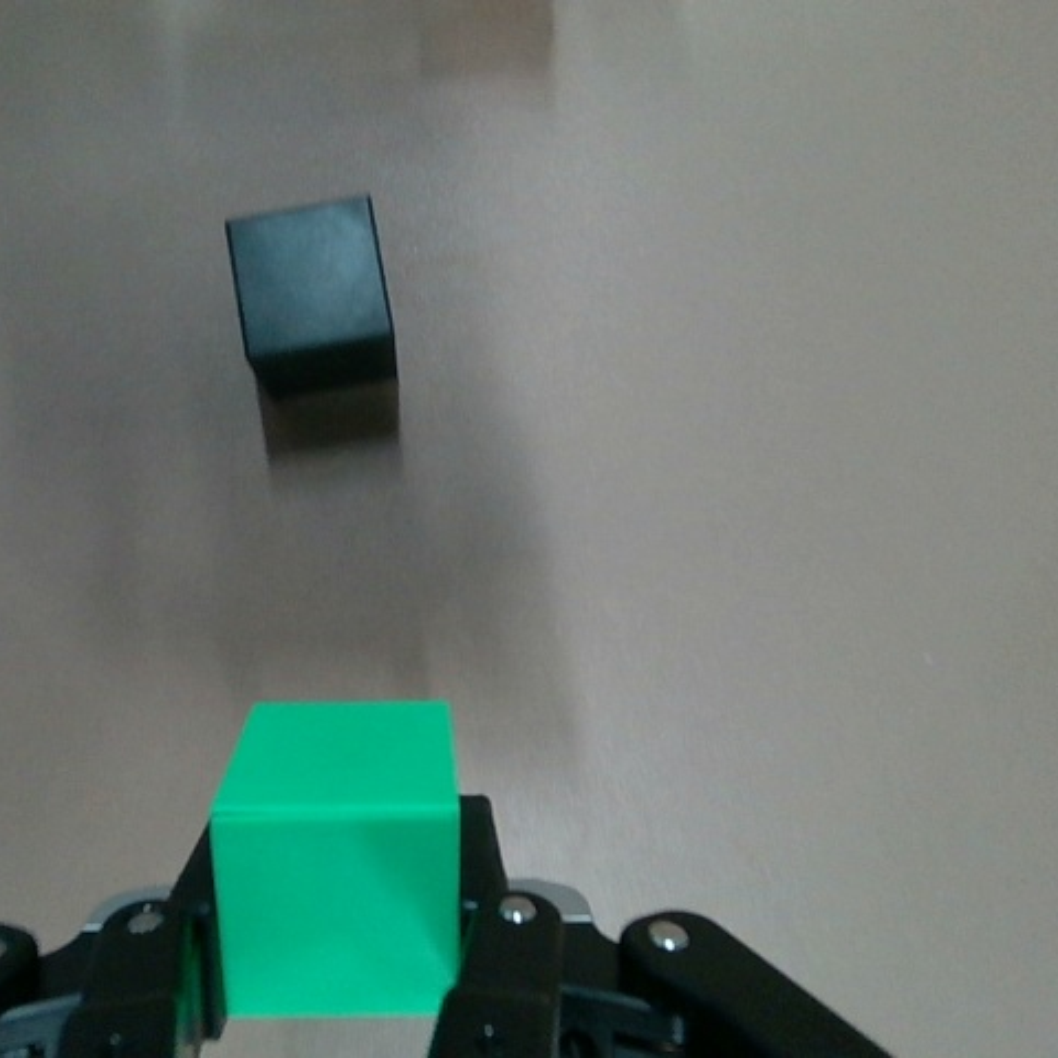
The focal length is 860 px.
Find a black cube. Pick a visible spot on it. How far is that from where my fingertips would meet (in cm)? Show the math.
Where the fingertips would meet: at (352, 843), depth: about 16.4 cm
Black cube: at (307, 270), depth: about 19.1 cm
Ahead = object depth - fingertip depth = 19.1 - 16.4 = 2.7 cm
Right of the fingertips: about -1.2 cm
Down from the fingertips: about -11.9 cm
Distance = sqrt(ahead^2 + right^2 + down^2) = sqrt(2.7^2 + (-1.2)^2 + (-11.9)^2) = 12.3 cm
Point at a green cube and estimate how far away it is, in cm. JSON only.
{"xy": [338, 821], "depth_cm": 11.8}
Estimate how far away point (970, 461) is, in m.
0.221
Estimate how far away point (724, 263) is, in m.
0.228
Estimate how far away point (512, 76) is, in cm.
23.5
